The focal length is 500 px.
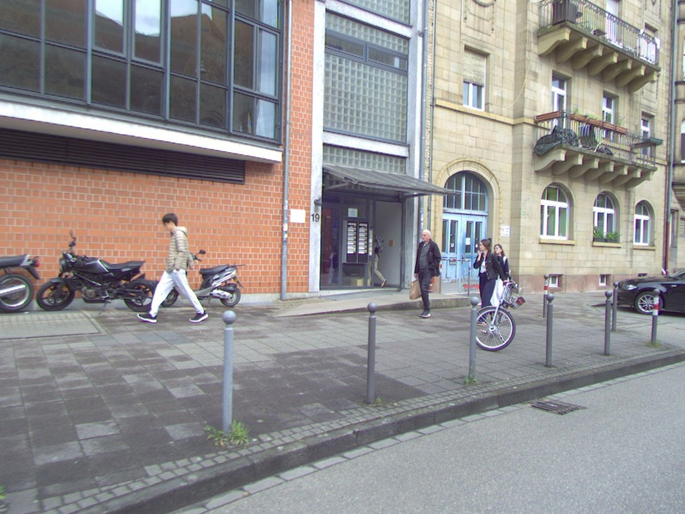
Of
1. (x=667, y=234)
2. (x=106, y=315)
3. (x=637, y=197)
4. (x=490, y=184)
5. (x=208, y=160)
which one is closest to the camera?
(x=106, y=315)

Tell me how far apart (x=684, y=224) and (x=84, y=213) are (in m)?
25.9

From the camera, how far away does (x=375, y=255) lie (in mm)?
14370

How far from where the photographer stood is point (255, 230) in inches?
444

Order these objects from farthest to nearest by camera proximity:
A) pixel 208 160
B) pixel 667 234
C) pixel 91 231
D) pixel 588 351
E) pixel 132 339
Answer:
1. pixel 667 234
2. pixel 208 160
3. pixel 91 231
4. pixel 588 351
5. pixel 132 339

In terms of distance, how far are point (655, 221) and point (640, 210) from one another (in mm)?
775

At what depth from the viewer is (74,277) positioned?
844cm

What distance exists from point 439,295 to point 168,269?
6787 millimetres

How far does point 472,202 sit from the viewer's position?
17070 mm

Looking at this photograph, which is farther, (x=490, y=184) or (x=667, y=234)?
(x=667, y=234)

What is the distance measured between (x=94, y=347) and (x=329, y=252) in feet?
30.3

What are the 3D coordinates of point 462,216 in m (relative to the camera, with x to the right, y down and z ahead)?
(3.68, -1.20, 15.66)

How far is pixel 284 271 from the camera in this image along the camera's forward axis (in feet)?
37.9

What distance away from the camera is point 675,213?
24.3 metres

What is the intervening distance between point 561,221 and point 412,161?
24.9 ft

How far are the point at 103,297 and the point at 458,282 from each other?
10456mm

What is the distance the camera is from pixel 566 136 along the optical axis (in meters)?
16.0

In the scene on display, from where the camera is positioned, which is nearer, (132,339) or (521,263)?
(132,339)

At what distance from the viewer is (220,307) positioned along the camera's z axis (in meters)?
9.83

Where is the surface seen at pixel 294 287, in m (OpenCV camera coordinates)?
(-1.14, 0.70, 11.90)

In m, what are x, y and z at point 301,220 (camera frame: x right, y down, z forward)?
(-1.00, -0.85, 11.99)

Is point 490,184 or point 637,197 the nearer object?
point 490,184

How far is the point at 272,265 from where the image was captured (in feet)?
37.9
